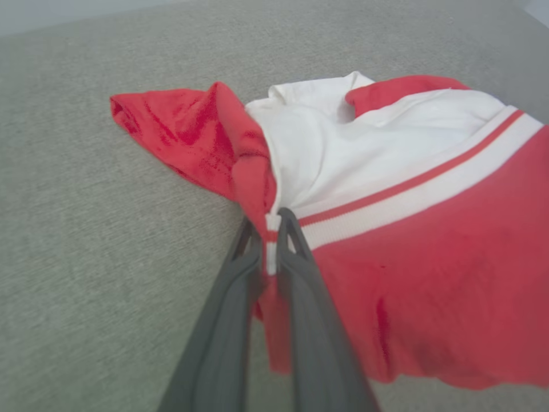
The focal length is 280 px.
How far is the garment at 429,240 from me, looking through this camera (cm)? 11.1 centimetres, roughly.
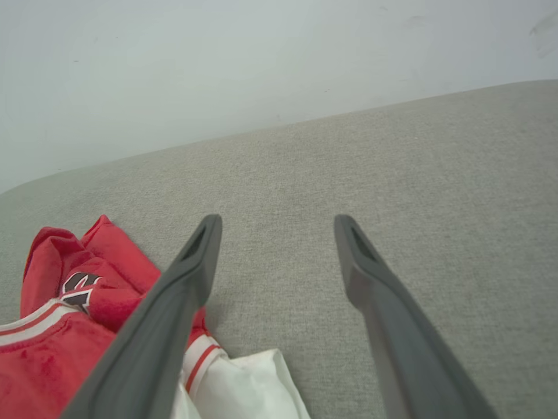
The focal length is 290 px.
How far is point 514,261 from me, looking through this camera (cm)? 18.8 centimetres, roughly.
